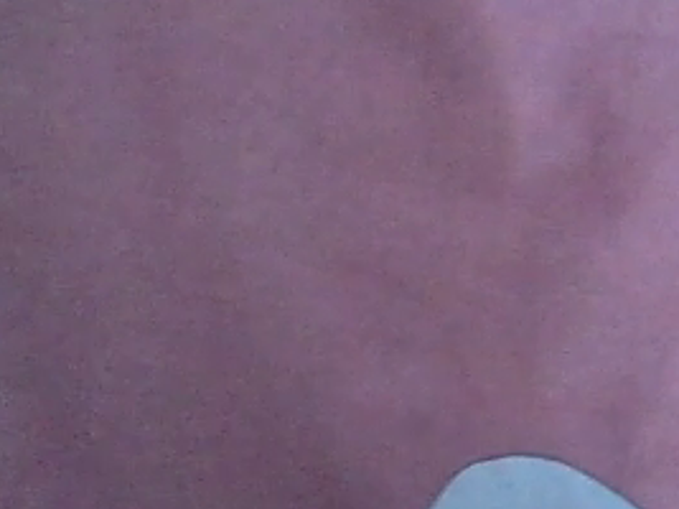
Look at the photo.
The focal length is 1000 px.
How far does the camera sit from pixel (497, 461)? Around 12.3 cm
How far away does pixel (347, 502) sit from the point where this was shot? Around 12.3 cm
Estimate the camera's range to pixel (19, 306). Around 12.6 cm
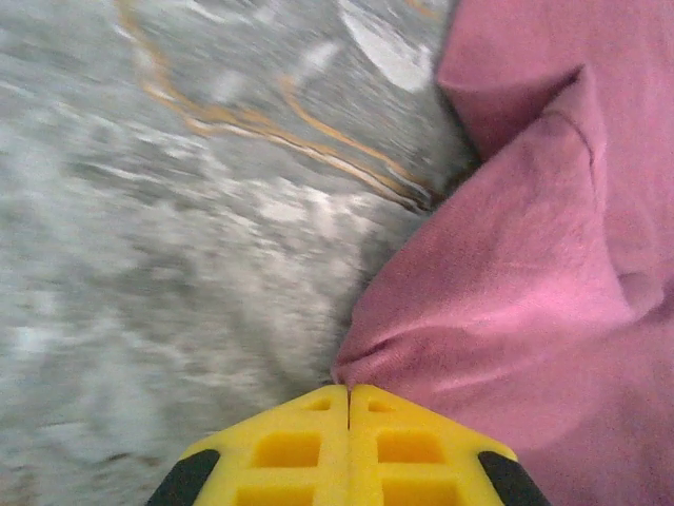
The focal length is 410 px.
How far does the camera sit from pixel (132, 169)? Around 8.0 cm
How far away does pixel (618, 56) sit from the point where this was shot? Around 14.1 cm
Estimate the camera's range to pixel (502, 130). Around 11.0 cm
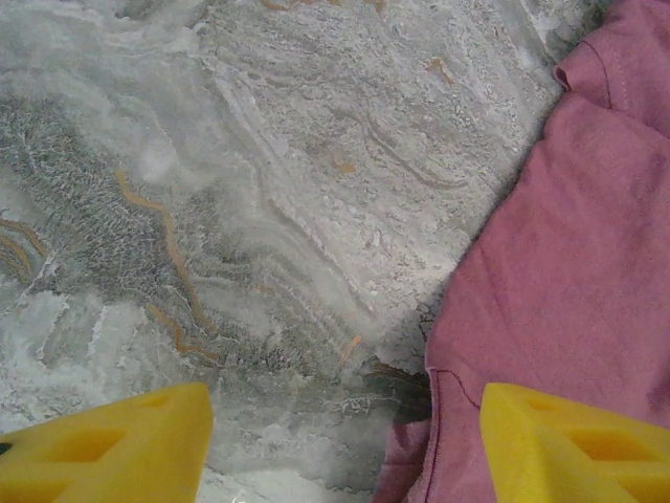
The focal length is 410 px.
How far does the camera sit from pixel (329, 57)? Around 15.9 cm
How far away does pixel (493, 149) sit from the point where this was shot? Around 18.0 cm
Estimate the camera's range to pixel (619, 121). Around 18.6 cm
